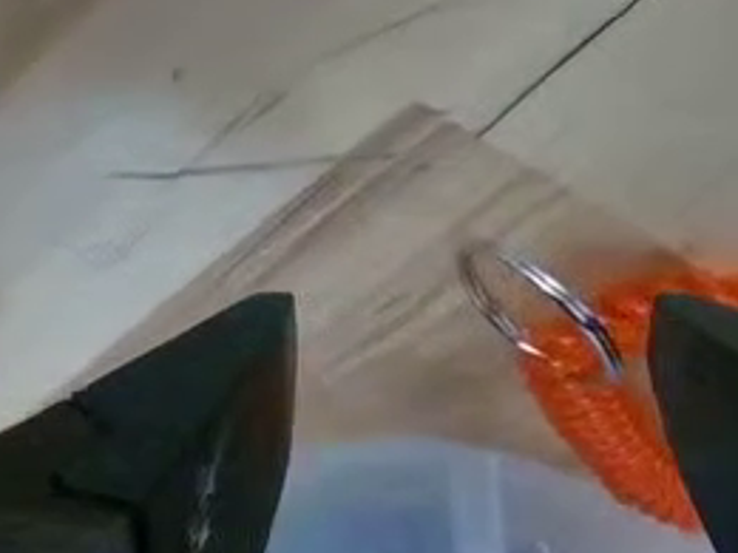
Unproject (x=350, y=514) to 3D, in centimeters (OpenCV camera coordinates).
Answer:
(-0.3, 3.9, 15.6)

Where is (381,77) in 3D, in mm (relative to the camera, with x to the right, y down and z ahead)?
(2, -26, 117)

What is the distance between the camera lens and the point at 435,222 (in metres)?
0.13

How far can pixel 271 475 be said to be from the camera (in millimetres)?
100

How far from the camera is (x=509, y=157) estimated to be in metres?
0.12

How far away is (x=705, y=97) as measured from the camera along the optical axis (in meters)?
0.12

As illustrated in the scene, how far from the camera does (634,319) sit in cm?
13.4

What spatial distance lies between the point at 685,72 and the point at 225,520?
80 millimetres

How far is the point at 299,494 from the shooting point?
0.15m

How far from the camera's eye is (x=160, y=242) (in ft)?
0.42

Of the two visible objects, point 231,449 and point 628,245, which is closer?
point 231,449

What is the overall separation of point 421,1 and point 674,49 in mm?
33

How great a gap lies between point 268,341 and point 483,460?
0.07 meters

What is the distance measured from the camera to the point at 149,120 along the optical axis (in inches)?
4.71

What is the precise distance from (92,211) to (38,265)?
0.48 inches

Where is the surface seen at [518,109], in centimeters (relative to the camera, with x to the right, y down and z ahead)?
(2.0, -2.2, 12.0)

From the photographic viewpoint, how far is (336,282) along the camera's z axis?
13.3 centimetres
